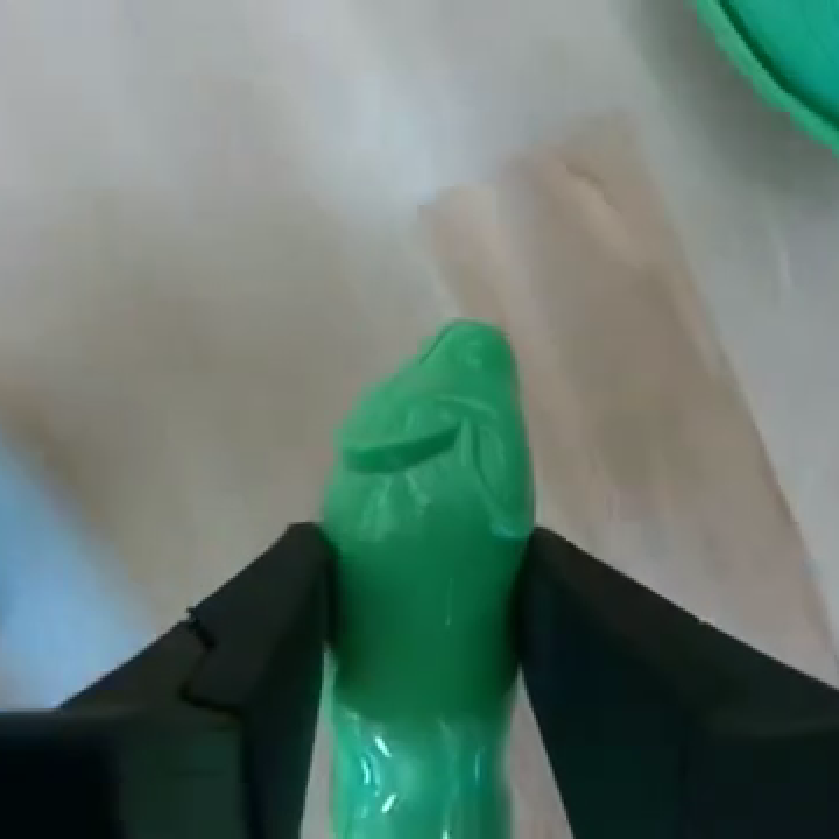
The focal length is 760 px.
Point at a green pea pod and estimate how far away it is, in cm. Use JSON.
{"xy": [427, 504], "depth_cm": 9.5}
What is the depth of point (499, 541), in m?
0.095
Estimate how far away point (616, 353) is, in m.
0.172
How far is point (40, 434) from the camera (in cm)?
17.6
